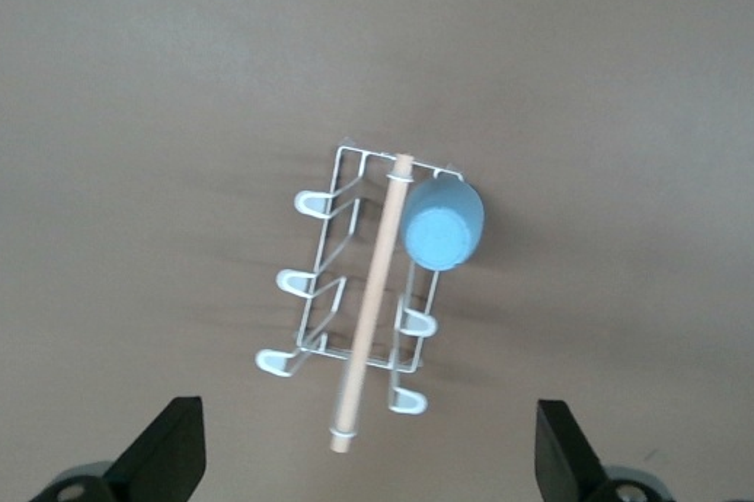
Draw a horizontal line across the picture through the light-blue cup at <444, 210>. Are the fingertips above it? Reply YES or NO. NO
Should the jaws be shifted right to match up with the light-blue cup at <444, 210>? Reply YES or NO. YES
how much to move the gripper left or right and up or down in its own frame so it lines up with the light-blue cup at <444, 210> right: 1.6 in and up: 1.8 in
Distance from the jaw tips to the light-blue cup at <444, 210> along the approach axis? ~11.3 in
